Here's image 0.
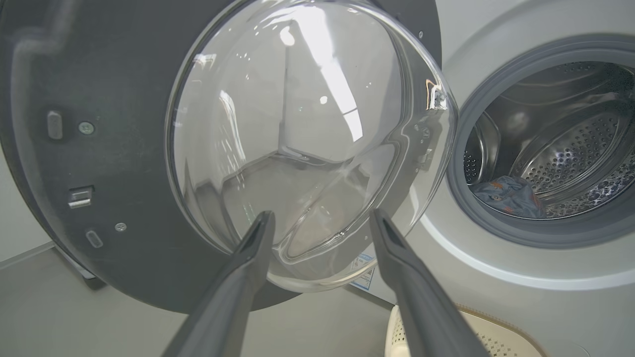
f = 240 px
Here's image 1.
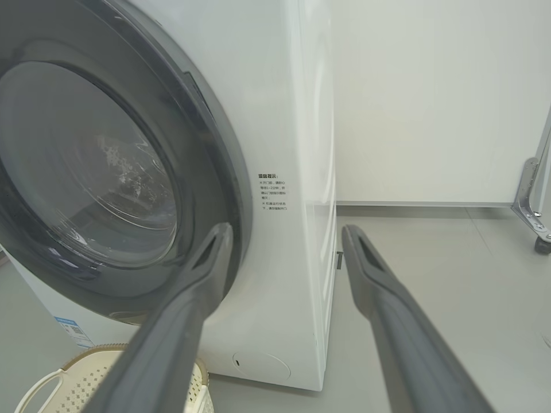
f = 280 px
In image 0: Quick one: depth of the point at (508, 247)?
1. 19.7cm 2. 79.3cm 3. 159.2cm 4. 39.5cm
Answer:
4. 39.5cm
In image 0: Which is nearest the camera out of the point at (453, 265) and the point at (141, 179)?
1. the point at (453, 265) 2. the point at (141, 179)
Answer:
2. the point at (141, 179)
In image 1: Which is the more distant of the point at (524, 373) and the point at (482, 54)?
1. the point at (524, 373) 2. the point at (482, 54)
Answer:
2. the point at (482, 54)
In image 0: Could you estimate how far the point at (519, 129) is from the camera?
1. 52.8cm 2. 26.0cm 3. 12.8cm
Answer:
1. 52.8cm
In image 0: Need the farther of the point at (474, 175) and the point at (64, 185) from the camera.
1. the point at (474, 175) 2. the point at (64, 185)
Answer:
1. the point at (474, 175)
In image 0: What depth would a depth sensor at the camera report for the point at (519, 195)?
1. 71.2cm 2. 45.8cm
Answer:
2. 45.8cm
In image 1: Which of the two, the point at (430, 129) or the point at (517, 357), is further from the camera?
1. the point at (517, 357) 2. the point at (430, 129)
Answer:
2. the point at (430, 129)
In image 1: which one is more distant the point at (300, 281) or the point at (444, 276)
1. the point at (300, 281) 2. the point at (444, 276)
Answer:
2. the point at (444, 276)
